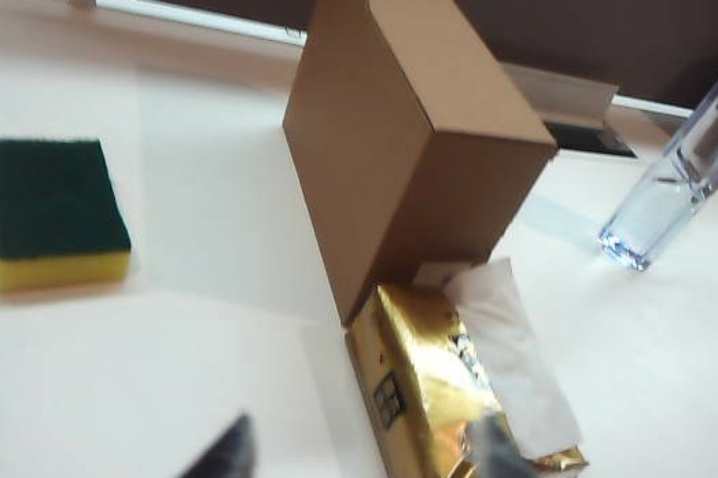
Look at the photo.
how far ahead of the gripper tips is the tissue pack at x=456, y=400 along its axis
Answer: 7.3 in
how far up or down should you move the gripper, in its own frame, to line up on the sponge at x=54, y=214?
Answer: down: 4.5 in
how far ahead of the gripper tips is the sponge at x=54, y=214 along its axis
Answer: 10.0 in
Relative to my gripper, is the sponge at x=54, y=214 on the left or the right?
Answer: left
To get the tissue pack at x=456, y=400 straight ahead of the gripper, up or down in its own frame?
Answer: down
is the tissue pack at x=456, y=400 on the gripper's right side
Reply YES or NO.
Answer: YES
